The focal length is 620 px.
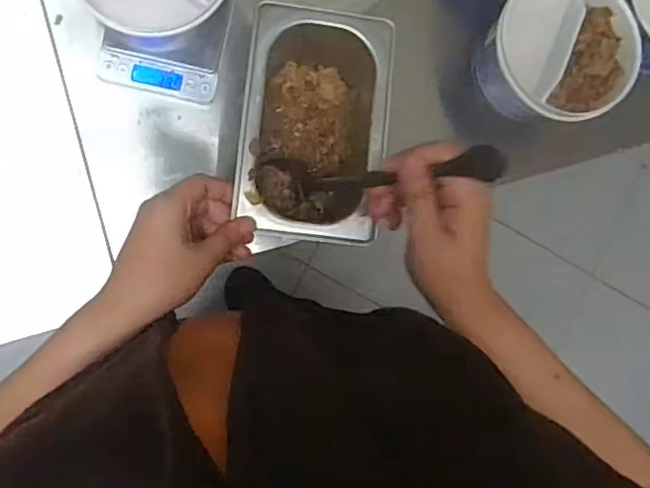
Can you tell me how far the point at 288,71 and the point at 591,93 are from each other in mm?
267

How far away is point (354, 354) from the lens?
1.185 feet

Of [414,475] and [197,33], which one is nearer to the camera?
[414,475]

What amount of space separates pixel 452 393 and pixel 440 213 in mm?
110

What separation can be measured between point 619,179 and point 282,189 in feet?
4.196

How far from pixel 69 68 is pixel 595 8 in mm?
466

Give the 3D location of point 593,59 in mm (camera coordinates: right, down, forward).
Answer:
(229, -159, 545)

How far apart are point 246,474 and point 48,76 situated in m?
0.383

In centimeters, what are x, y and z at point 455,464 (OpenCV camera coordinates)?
(6.8, 11.6, 34.0)

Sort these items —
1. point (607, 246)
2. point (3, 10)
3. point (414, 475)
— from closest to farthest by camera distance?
point (414, 475), point (3, 10), point (607, 246)

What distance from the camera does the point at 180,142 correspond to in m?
0.542

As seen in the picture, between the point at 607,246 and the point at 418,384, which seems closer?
the point at 418,384

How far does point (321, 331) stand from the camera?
36.4 cm

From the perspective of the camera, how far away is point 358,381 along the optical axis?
1.176ft

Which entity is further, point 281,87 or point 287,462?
point 281,87

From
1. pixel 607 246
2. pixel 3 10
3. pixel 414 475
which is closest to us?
pixel 414 475

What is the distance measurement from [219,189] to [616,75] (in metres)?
0.366

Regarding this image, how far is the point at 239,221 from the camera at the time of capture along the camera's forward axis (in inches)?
17.70

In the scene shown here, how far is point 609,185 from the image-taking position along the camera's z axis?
59.83 inches

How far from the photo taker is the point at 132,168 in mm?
538

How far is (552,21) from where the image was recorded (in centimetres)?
56.0

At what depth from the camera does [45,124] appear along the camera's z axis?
52.6 centimetres

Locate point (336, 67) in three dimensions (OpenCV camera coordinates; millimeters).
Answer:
(9, -154, 538)
